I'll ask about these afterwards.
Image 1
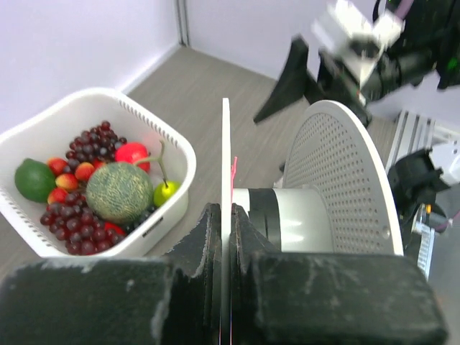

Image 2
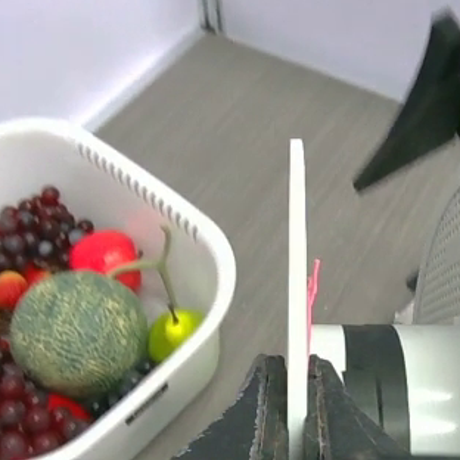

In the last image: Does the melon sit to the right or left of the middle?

left

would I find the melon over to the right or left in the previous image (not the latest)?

left

